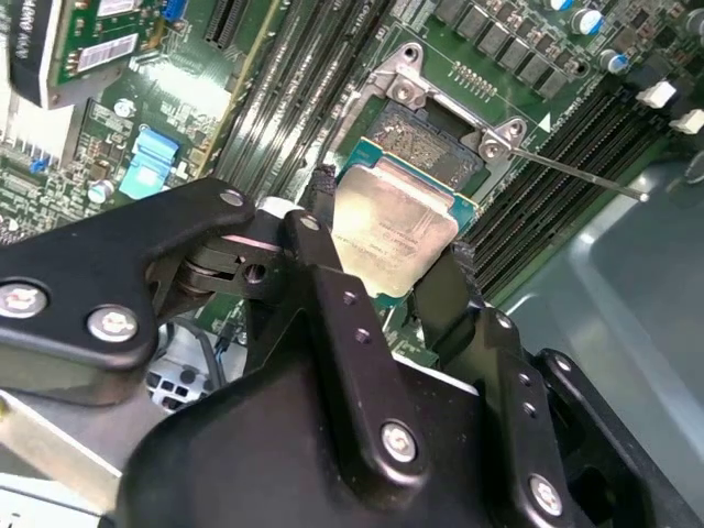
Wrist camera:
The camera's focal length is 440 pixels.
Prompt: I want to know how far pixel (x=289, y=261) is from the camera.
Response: approximately 10.0 centimetres

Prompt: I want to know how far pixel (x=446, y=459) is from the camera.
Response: approximately 7.2 centimetres

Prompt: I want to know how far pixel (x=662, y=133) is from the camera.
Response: approximately 18.3 centimetres

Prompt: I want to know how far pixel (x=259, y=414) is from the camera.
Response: approximately 6.2 centimetres

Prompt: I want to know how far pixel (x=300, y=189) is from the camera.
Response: approximately 20.5 centimetres

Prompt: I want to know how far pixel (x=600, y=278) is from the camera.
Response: approximately 19.7 centimetres

